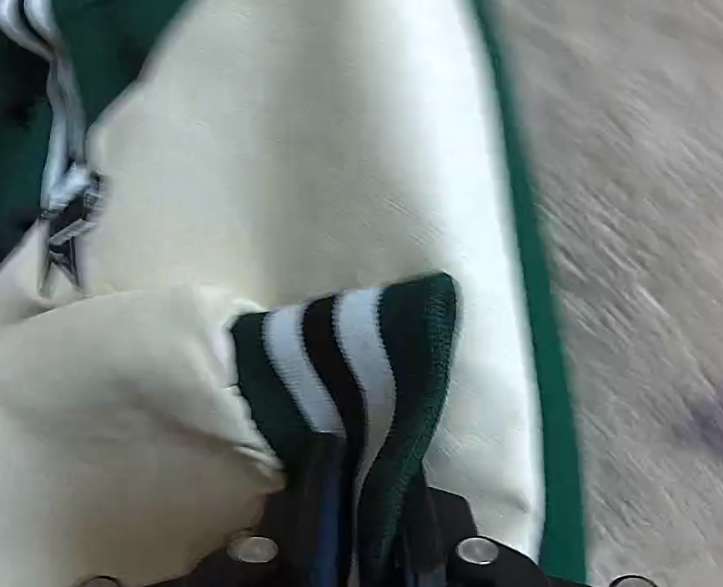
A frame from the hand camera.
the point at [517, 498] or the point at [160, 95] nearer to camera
The nearer one is the point at [517, 498].
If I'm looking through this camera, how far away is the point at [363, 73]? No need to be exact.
Its depth is about 11 centimeters.
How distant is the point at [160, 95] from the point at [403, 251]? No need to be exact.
About 9 centimeters.
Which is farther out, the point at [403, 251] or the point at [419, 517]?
The point at [403, 251], by depth.
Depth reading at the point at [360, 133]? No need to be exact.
12 centimeters or so.
